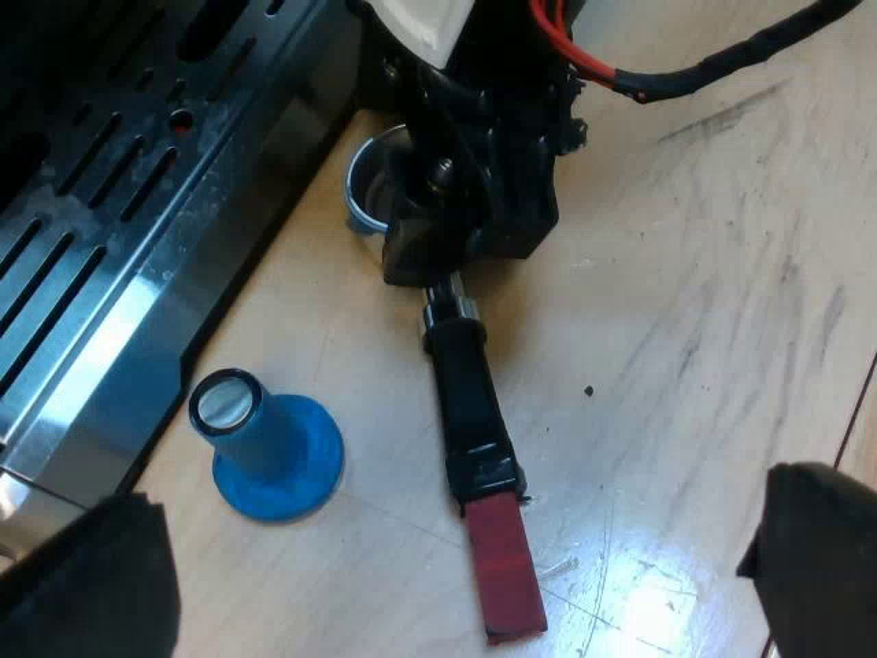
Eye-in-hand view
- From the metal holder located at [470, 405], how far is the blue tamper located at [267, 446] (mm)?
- ~75 millimetres
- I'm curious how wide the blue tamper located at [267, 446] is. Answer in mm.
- ~48 millimetres
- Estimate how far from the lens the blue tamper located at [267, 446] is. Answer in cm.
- ~28.8 centimetres
